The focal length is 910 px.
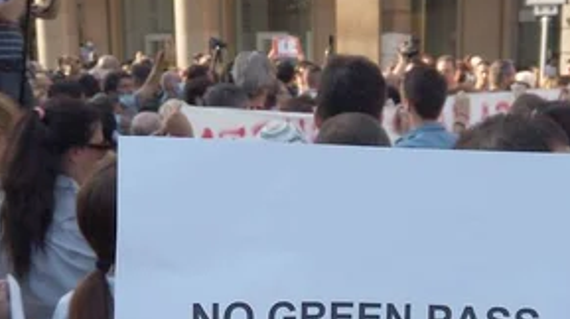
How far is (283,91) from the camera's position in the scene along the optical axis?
25.8 feet

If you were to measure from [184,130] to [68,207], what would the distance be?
1709 millimetres

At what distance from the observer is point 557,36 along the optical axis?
66.7 ft

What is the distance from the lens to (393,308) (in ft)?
4.02

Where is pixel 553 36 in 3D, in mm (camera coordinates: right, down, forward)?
(6132, -2833, 20492)

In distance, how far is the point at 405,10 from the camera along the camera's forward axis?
17291 mm

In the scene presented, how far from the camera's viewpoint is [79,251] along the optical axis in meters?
3.33

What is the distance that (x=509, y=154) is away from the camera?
1.22 metres

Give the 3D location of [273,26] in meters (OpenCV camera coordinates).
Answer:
(-0.28, -3.59, 25.09)

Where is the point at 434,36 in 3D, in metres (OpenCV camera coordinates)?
(3.76, -3.09, 22.76)

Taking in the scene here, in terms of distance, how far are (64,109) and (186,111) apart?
5.80ft

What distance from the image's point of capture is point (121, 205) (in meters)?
1.22

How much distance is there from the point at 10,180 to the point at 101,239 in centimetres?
103

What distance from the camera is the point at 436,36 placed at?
74.5ft

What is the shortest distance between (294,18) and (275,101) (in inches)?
691

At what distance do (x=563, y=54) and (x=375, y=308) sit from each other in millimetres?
15212

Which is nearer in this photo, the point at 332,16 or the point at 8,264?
the point at 8,264

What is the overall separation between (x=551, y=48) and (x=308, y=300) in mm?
20091

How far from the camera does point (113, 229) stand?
8.34ft
